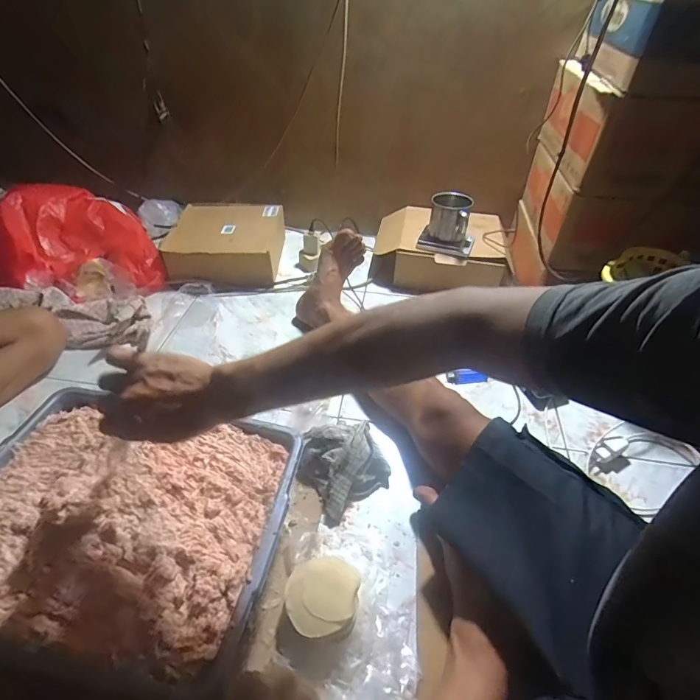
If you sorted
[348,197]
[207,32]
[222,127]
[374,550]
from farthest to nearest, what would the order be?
[348,197], [222,127], [207,32], [374,550]

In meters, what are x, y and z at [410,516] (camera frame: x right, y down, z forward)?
(0.090, 0.248, 0.618)

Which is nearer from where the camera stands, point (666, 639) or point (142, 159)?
point (666, 639)

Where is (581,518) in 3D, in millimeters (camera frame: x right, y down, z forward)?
(271, 198, 489)

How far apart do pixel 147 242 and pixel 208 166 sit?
0.973 feet

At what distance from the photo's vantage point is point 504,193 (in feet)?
3.62

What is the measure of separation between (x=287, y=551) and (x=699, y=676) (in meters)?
0.43

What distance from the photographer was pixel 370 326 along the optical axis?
13.98 inches

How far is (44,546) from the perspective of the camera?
1.455ft

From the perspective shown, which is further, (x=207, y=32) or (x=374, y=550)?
(x=207, y=32)

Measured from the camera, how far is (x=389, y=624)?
1.666ft

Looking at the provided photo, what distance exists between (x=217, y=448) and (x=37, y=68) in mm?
1147

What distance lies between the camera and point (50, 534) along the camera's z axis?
17.70 inches

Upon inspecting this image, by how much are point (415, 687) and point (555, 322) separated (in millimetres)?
448

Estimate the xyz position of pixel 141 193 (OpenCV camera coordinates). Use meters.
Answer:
(-0.630, -0.472, 1.255)

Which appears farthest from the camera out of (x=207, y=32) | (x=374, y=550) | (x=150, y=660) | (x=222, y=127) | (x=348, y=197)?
(x=348, y=197)

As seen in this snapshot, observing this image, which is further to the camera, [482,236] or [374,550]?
[482,236]

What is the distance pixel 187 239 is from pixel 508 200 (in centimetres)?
83.4

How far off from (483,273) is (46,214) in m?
1.02

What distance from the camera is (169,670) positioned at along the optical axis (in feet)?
1.28

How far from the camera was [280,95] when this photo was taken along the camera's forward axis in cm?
101.3

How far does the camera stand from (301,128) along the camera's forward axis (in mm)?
1073

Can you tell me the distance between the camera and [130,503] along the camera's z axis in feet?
1.54
